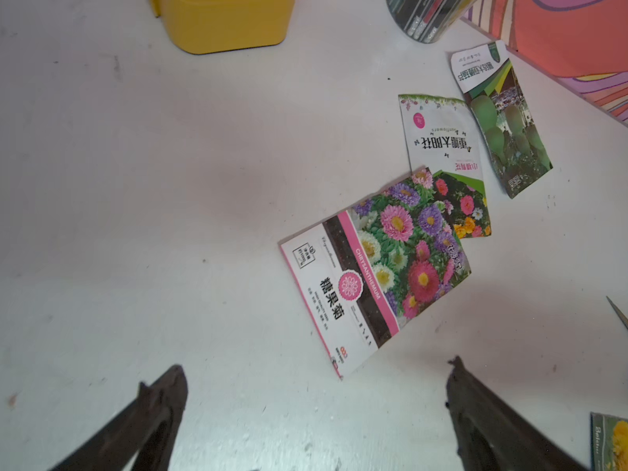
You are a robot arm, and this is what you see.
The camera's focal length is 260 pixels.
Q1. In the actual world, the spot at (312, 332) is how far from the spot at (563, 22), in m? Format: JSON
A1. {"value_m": 0.503}

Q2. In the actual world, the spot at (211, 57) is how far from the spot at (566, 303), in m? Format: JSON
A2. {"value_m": 0.474}

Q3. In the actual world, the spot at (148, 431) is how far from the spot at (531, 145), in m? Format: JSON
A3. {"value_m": 0.459}

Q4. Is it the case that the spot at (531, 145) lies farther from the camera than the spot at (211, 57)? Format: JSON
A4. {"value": true}

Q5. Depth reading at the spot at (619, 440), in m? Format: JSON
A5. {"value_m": 0.341}

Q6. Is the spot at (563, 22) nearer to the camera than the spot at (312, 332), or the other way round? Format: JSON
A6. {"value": "spot at (312, 332)"}

